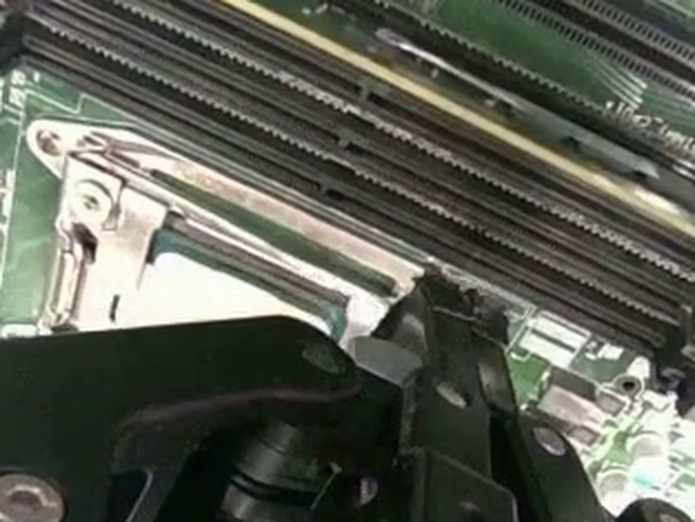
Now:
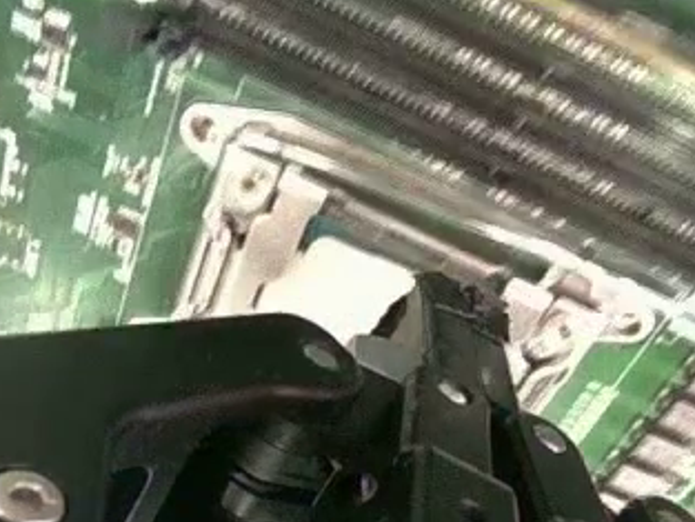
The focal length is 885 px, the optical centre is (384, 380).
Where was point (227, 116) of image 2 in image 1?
[71, 131]
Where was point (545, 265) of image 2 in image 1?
[389, 282]
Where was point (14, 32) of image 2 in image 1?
out of view
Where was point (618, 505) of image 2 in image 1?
hidden
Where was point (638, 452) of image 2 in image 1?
hidden
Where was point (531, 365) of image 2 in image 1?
hidden
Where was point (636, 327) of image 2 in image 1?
hidden
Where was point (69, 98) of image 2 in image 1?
out of view
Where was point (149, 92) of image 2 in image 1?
out of view
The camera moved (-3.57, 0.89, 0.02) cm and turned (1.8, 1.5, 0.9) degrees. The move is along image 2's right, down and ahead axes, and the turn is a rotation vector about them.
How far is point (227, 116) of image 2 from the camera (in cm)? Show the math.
Same point in image 1: (71, 131)
Lens distortion: small
Corrected for the turn = (71, 131) rotated by (-1.8, -1.5, -0.9) degrees = (44, 164)
Shift in x = 44 - 227 = -183 px
Pixels from centre = 44 - 384 = -340 px
Depth = (focal length * move right - pixels from centre * move ahead) / shift = (885 * (-3.57) - (-340) * 0.02) / (-183) = (-3159.45 - (-6.8)) / (-183) = -3152.65 / (-183) = 17.2 cm
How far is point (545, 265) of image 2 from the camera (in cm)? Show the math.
Same point in image 1: (389, 282)
Lens distortion: small
Corrected for the turn = (389, 282) rotated by (-1.8, -1.5, -0.9) degrees = (365, 310)
Shift in x = 365 - 545 = -180 px
Pixels from centre = 365 - 384 = -19 px
Depth = (focal length * move right - pixels from centre * move ahead) / shift = (885 * (-3.57) - (-19) * 0.02) / (-180) = (-3159.45 - (-0.38)) / (-180) = -3159.07 / (-180) = 17.6 cm
